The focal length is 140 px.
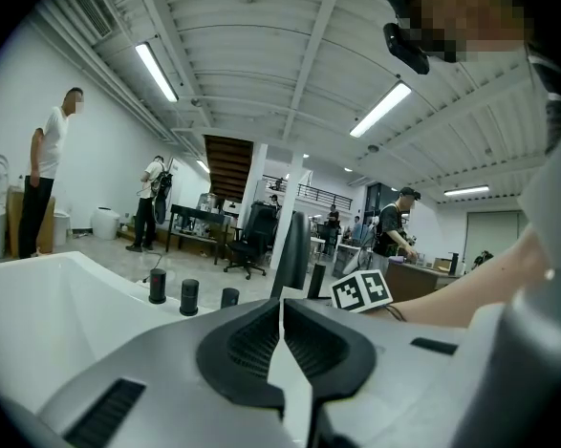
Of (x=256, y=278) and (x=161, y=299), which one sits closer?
(x=161, y=299)

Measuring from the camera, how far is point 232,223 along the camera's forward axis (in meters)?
3.283

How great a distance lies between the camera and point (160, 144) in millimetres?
3025

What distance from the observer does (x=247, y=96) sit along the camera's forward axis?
2055mm

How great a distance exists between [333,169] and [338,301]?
5.489 meters

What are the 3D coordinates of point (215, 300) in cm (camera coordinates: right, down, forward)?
(-67.0, 78.7, 130.4)

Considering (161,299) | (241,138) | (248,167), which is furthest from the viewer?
(248,167)

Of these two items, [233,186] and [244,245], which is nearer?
[244,245]

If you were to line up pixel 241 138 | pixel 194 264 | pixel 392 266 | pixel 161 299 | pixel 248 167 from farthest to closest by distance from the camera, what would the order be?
pixel 248 167, pixel 241 138, pixel 194 264, pixel 392 266, pixel 161 299

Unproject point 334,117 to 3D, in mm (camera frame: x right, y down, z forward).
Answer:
(971, -1920, 2168)

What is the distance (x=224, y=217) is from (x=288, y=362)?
2.491 m

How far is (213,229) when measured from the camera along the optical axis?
301.0 centimetres

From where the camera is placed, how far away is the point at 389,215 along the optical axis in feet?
4.453

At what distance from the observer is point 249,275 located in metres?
2.066

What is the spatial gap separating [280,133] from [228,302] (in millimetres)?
3450

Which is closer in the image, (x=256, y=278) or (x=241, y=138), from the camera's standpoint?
(x=256, y=278)

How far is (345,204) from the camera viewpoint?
5330 millimetres

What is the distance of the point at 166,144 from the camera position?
3.295m

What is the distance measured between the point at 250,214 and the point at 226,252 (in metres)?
1.035

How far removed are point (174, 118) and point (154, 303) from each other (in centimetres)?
427.0

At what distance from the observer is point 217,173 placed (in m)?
4.154

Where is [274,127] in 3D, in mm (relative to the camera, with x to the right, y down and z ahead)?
(-121, -2110, 2828)

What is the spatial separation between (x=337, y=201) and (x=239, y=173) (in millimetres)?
3683
